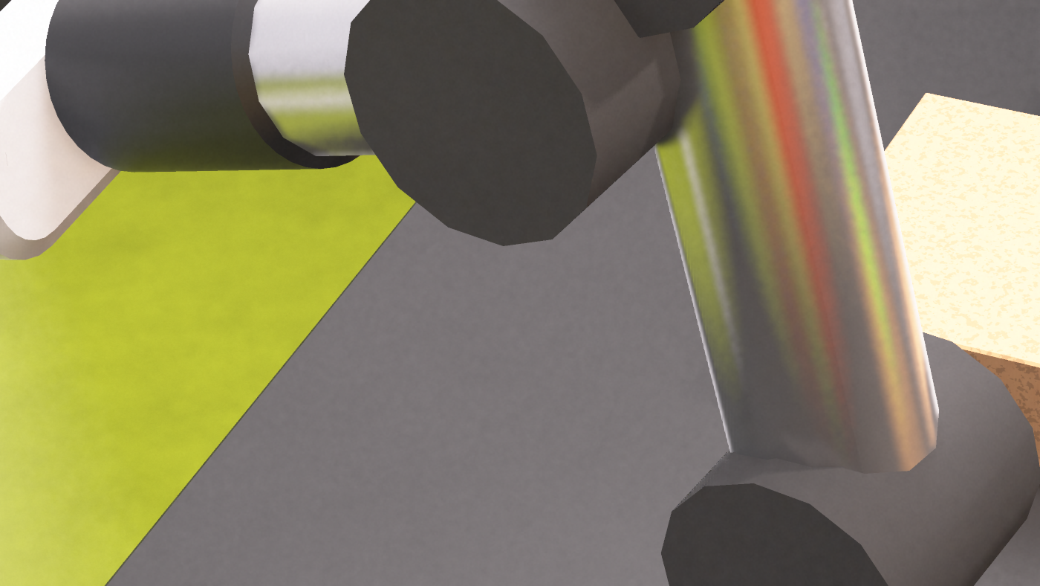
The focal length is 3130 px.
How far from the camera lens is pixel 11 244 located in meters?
0.727

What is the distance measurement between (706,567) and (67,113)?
18.2cm

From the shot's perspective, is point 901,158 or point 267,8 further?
point 901,158

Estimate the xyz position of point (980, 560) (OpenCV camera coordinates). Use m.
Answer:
(0.102, 0.059, 0.695)

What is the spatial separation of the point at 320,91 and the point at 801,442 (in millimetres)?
127

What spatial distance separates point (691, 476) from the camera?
2.946 feet

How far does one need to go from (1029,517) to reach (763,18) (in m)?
0.294

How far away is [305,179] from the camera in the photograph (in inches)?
89.76

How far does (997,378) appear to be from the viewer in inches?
27.67

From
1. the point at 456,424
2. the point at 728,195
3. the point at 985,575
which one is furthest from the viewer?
the point at 456,424

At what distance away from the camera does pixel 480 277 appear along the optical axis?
3.228 ft

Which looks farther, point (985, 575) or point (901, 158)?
point (901, 158)

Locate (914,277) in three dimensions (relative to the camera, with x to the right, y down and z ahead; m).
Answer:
(0.114, -0.004, 0.908)

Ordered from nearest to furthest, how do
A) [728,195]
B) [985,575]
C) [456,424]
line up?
[728,195]
[985,575]
[456,424]

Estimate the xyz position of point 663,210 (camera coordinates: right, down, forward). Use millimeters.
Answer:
(46, -27, 1009)

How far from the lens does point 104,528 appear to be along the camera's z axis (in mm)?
1967

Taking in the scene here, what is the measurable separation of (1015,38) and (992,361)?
235 mm

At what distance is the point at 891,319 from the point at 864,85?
5.2cm

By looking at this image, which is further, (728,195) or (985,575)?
(985,575)

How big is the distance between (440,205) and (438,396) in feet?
0.966

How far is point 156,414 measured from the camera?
6.759 ft

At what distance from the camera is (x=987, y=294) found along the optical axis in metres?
0.900

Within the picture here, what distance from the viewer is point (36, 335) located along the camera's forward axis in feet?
7.020
